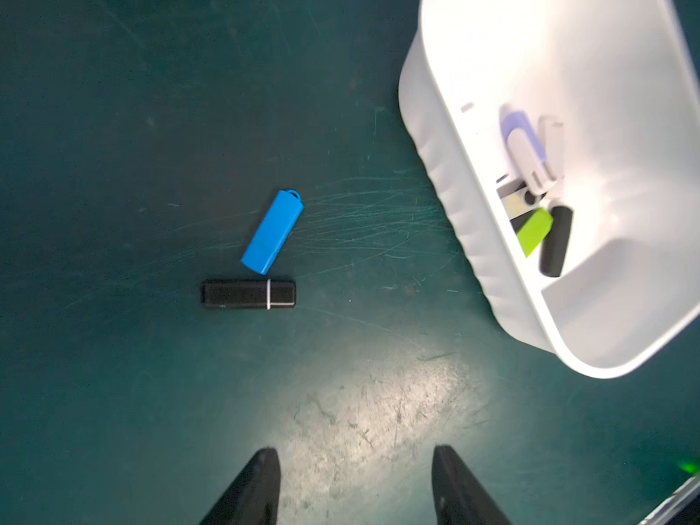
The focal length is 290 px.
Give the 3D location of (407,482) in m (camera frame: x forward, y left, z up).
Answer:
(0.211, -0.043, -0.152)

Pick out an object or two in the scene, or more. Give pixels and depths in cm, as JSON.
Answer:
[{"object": "blue flash drive", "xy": [272, 232], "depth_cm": 18.6}, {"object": "storage box", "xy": [442, 190], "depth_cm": 19.6}, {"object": "black flash drive", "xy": [248, 294], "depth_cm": 18.3}]

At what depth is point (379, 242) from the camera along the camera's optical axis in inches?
8.12

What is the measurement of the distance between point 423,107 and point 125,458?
0.860 ft

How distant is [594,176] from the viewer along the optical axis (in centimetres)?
23.8

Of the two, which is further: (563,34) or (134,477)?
(563,34)

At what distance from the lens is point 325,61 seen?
198 millimetres

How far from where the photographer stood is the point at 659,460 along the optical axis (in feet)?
0.840

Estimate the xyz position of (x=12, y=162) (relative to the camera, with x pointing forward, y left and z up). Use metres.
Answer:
(0.168, 0.184, 0.051)

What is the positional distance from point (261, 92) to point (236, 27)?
38mm

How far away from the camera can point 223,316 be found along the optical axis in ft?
0.615

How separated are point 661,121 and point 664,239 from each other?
0.085m

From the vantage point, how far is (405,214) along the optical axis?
0.209 m

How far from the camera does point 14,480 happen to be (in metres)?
0.167

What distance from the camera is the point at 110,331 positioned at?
0.579ft

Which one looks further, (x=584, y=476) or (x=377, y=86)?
(x=584, y=476)

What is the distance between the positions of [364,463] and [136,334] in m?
0.169

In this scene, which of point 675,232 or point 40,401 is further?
point 675,232
